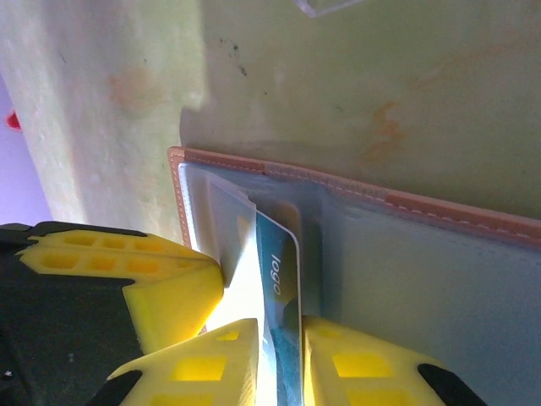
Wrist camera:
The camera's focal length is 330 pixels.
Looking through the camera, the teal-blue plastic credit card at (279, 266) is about 9 centimetres away.
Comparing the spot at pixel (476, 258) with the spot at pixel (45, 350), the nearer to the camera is the spot at pixel (476, 258).
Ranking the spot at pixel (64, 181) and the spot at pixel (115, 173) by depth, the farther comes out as the spot at pixel (64, 181).
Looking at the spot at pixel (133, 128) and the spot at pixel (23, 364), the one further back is the spot at pixel (133, 128).
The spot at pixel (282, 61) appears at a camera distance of 9 centimetres.
